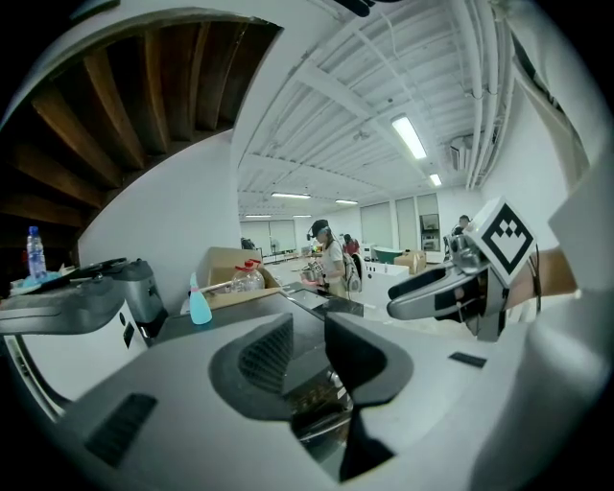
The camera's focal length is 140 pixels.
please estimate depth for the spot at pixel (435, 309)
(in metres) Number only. 0.11
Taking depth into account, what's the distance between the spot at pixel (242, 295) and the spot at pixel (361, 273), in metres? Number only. 1.19
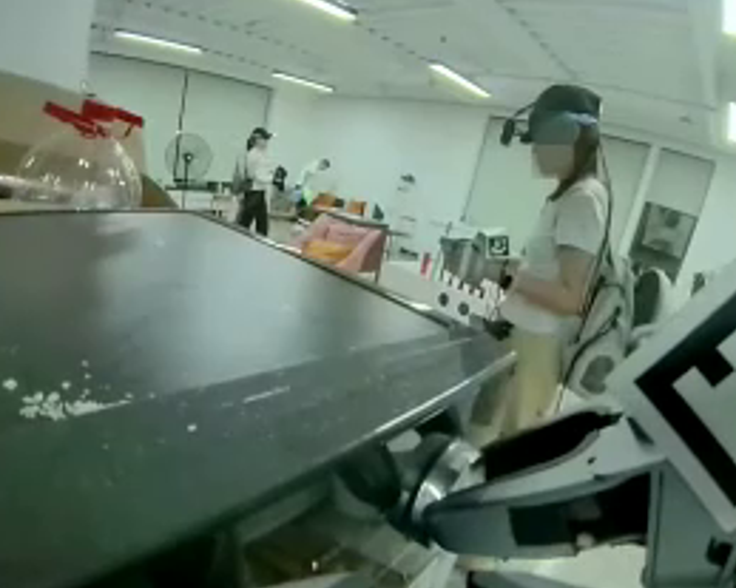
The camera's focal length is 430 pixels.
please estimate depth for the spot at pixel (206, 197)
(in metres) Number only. 6.14
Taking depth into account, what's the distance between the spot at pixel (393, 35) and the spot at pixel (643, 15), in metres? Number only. 2.68
